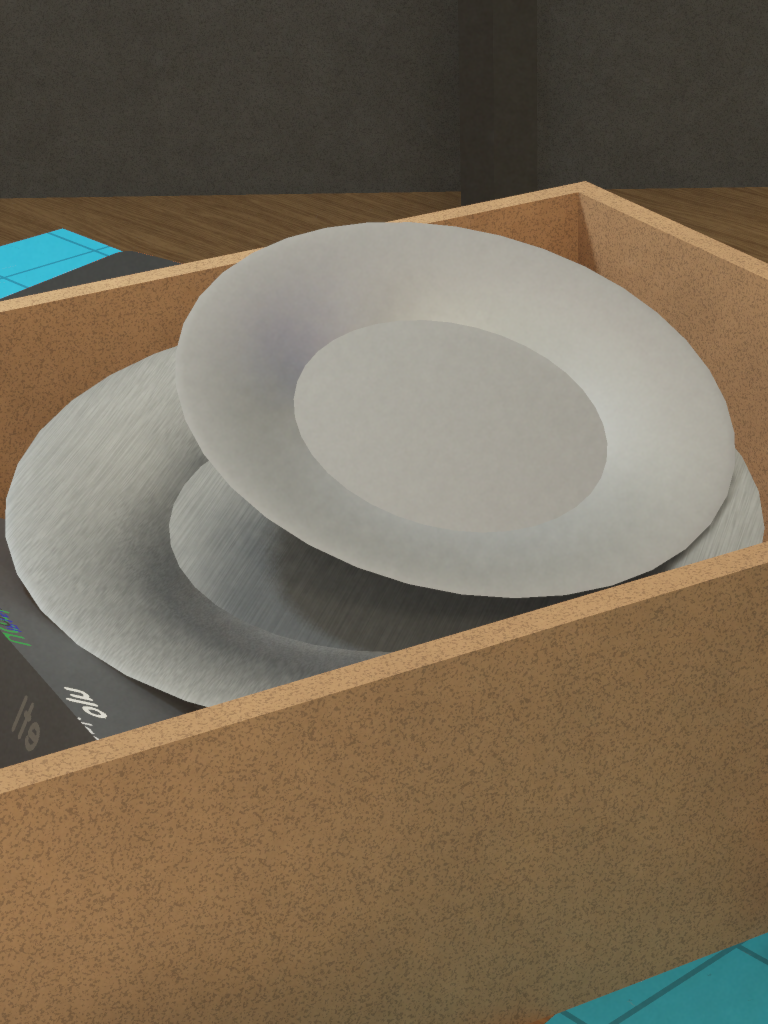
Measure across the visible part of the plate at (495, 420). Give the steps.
Real size ≈ 17.9 cm
Edges: (180, 336), (729, 483)
Size in the image = sqrt((729 - 180)^2 + (483 - 336)^2) = 568 px
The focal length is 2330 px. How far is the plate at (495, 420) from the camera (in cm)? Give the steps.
Depth = focal length * real size / size in the image = 2330 * 17.9 / 568 = 73.4 cm
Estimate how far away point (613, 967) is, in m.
0.639
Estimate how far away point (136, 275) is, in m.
0.826
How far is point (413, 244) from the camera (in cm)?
79.7
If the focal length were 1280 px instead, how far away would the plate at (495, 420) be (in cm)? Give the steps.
Depth = focal length * real size / size in the image = 1280 * 17.9 / 568 = 40.3 cm
